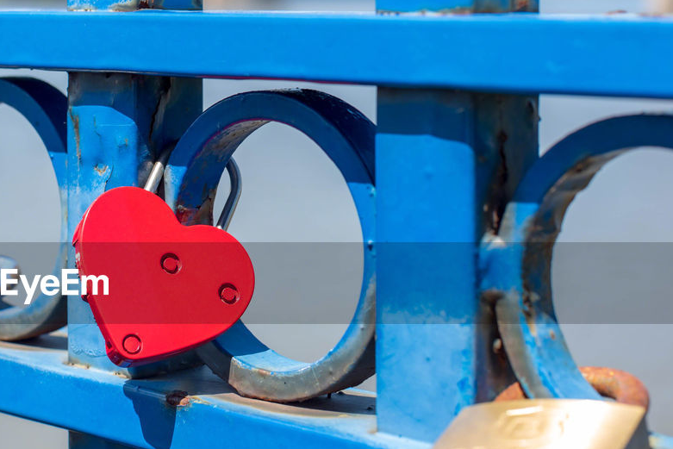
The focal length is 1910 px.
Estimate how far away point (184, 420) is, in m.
0.589
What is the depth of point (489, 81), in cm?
50.2
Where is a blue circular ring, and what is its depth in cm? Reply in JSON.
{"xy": [195, 208], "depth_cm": 59.8}
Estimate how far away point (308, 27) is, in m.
0.538
